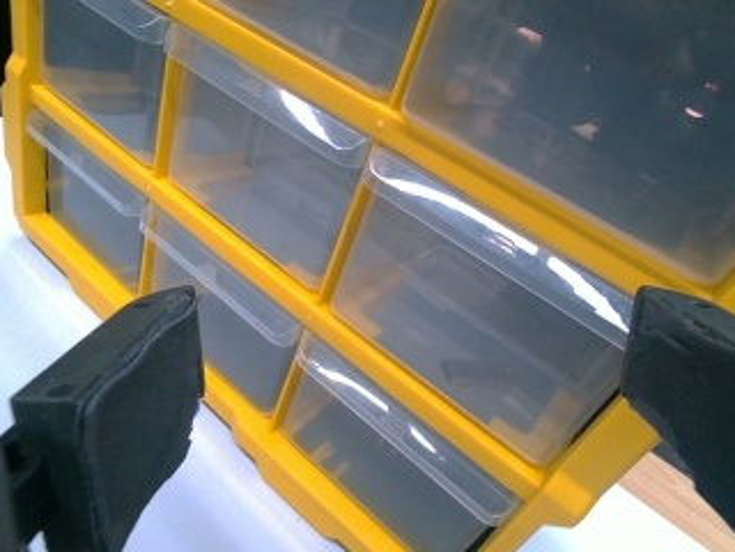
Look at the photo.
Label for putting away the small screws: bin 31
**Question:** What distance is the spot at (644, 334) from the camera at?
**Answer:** Maybe 9.1 cm.

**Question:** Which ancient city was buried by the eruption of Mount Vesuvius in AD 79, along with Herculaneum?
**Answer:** The Roman city of Pompeii was buried by the eruption.

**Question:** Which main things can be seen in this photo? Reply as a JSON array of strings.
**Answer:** ["yellow storage cabinet", "clear plastic drawers", "black gripper fingers", "white surface"]

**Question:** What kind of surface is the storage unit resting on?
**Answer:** It is resting on a white surface.

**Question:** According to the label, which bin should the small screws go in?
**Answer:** The small screws should go in bin 31.

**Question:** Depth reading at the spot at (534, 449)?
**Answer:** Estimated at 19.1 cm.

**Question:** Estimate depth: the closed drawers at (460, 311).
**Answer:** Somewhere near 19.2 cm.

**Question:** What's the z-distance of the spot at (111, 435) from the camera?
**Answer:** That's 6.6 cm.

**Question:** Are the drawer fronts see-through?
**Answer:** Yes, they are.

